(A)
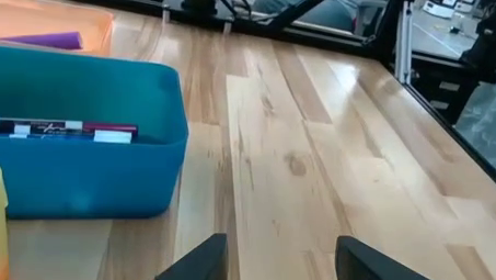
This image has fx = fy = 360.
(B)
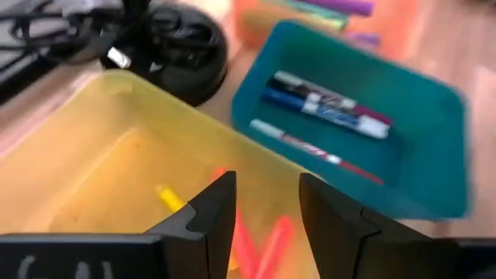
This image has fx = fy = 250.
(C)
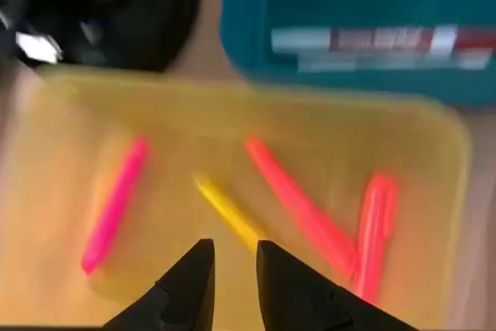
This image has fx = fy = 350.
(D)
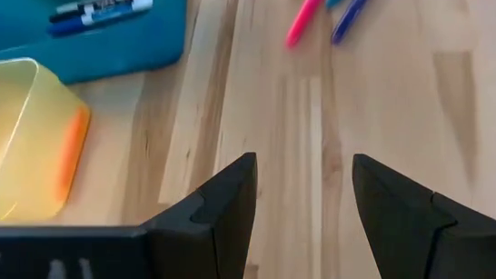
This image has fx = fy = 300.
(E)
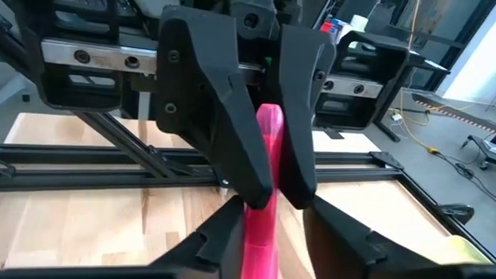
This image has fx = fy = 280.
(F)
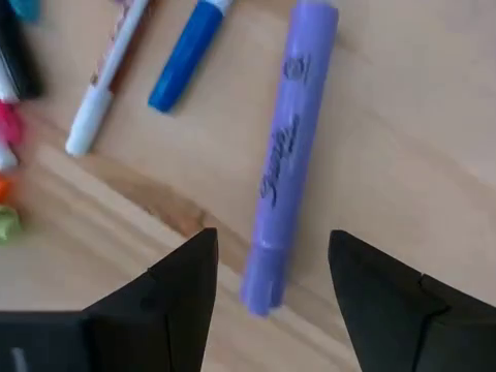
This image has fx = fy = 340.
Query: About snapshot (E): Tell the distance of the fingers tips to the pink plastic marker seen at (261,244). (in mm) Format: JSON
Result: {"estimate_mm": 16}
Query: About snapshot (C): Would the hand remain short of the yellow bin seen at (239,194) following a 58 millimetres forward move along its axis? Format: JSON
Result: {"estimate": true}
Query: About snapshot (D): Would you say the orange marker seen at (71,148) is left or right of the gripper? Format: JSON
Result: {"estimate": "left"}
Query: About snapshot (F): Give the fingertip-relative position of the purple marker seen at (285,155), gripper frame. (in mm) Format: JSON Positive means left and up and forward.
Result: {"left_mm": -4, "up_mm": 24, "forward_mm": 28}
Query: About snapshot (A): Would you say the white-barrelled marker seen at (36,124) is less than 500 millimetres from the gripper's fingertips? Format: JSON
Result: {"estimate": true}
